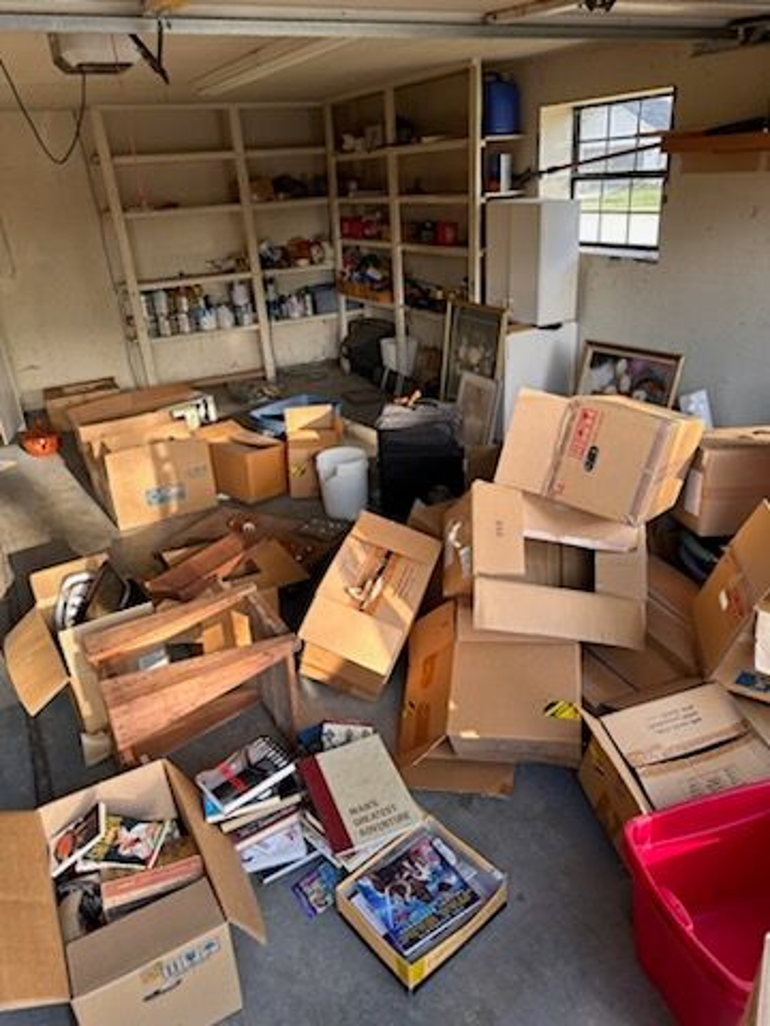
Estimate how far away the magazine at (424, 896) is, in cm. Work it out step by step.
Opposite edges: (374, 928), (463, 859)
True size: about 26.6 cm
Size in the image = sqrt((463 - 374)^2 + (928 - 859)^2) = 113 px
Focal length: about 720 px
Depth = focal length * true size / size in the image = 720 * 26.6 / 113 = 169.5 cm
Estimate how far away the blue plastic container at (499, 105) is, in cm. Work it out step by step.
Opposite edges: (501, 74), (501, 136)
True size: about 35.6 cm
Size in the image = 136 - 74 = 62 px
Depth = focal length * true size / size in the image = 720 * 35.6 / 62 = 413.4 cm
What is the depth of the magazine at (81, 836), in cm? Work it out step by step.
Opposite edges: (49, 864), (106, 810)
True size: about 18.8 cm
Size in the image = sqrt((106 - 49)^2 + (864 - 810)^2) = 79 px
Depth = focal length * true size / size in the image = 720 * 18.8 / 79 = 171.3 cm
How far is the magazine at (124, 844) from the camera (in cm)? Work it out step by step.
Opposite edges: (75, 871), (174, 823)
True size: about 26.1 cm
Size in the image = sqrt((174 - 75)^2 + (871 - 823)^2) = 110 px
Depth = focal length * true size / size in the image = 720 * 26.1 / 110 = 170.8 cm
